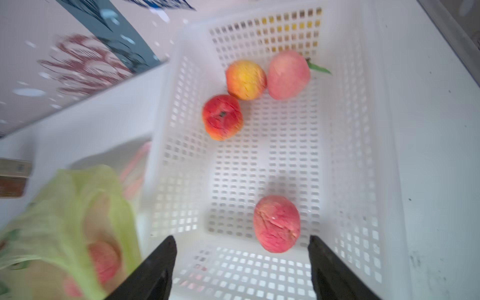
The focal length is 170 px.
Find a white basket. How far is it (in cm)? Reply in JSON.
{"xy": [310, 150], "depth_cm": 26.4}
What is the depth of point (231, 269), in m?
0.21
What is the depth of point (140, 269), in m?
0.07
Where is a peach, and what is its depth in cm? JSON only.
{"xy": [245, 74], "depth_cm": 25.7}
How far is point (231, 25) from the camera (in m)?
0.25
